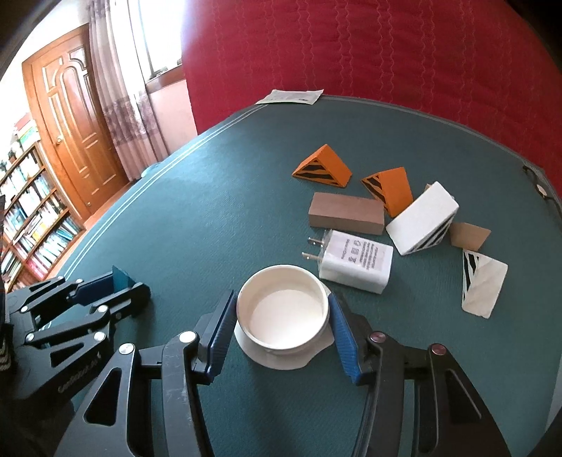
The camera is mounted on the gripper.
Exceeds 2 inches in width: the white charger plug at 355,261? (yes/no)

no

depth from camera for the white round cup at 282,309
(in inches) Round it. Spell it out.

five inches

Compare the depth of the white charger plug at 355,261 and the brown block at 346,213; which is closer to the camera?

the white charger plug

